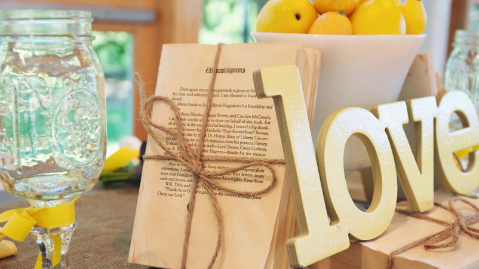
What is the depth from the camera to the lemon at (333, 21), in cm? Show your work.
Edge pixels: (309, 29), (352, 30)
Real size across the view ≈ 6.0 cm
Apparent size = sqrt((352 - 309)^2 + (30 - 29)^2) = 43 px
Focal length ≈ 520 px
Distance = focal length * real size / apparent size = 520 * 6.0 / 43 = 72.6 cm
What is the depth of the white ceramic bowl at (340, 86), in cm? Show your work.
Edge pixels: (251, 35), (426, 35)
Real size across the view ≈ 25.4 cm
Apparent size = 426 - 251 = 175 px
Distance = focal length * real size / apparent size = 520 * 25.4 / 175 = 75.5 cm
